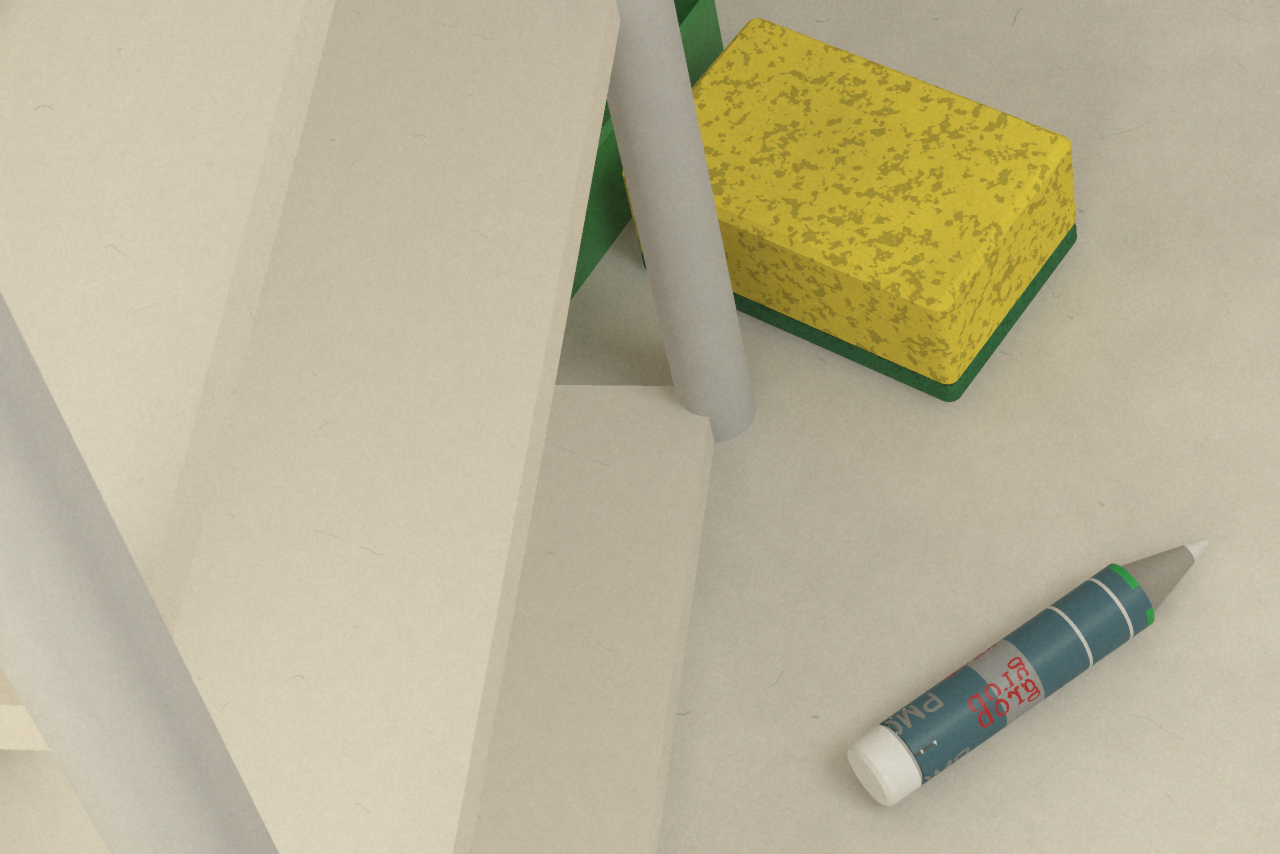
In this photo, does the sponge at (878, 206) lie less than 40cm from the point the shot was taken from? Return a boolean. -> false
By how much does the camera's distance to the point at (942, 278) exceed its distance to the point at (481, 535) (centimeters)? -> 17.0cm
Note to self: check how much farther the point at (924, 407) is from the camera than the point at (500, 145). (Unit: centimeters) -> 14.0cm
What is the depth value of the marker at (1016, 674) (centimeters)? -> 67.5cm
